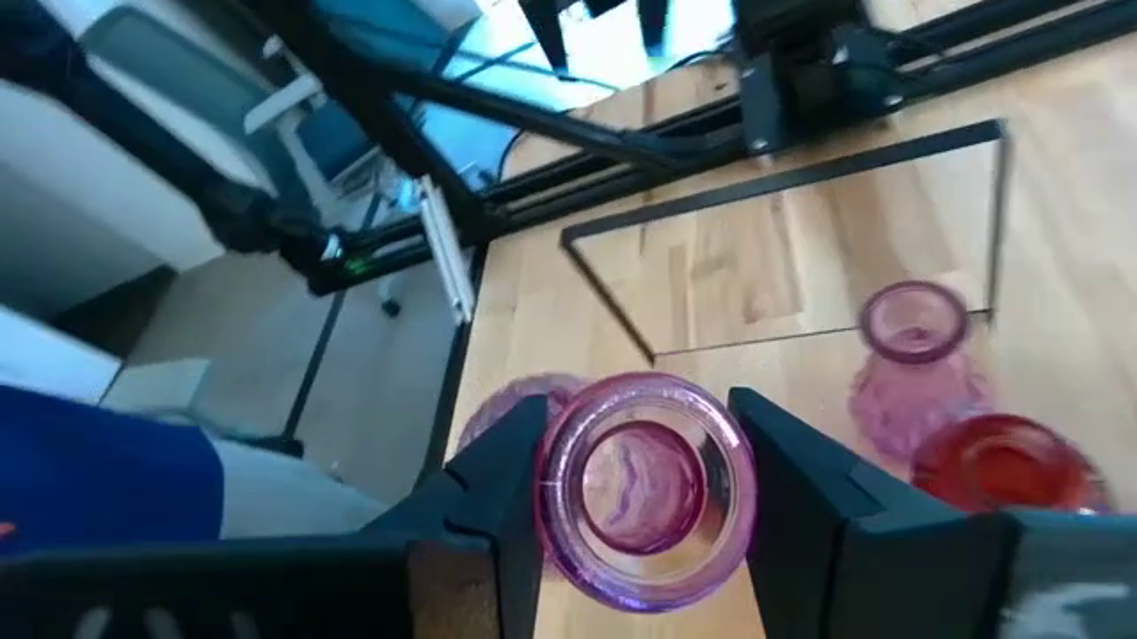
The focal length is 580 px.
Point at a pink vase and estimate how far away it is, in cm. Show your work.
Pixel: (917, 384)
Opposite edges: (853, 386), (964, 353)
Apparent span = sqrt((964 - 853)^2 + (386 - 353)^2) = 116 px
Physical span ≈ 5.1 cm
Distance from the camera = focal length * physical span / apparent span = 580 * 5.1 / 116 = 25.5 cm
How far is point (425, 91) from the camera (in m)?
0.507
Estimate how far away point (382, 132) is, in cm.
54.2
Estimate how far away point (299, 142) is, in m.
1.663
